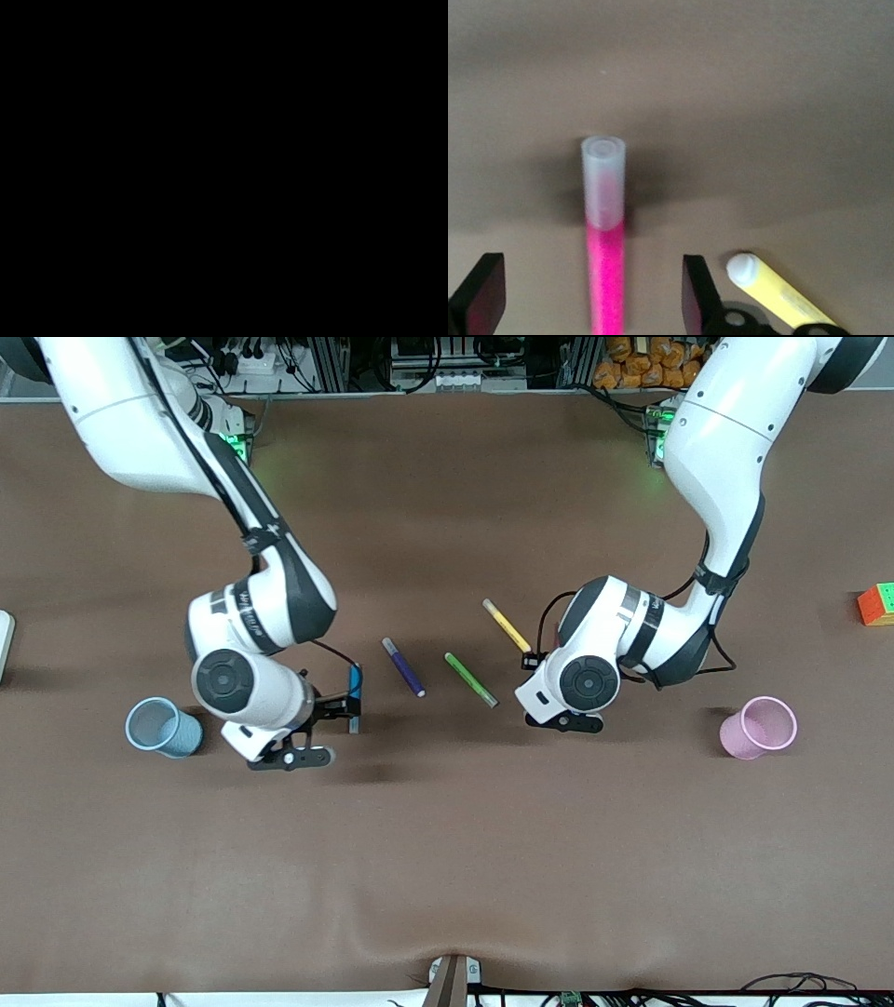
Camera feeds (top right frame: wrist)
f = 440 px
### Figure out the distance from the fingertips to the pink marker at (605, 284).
It measures 3.1 centimeters.

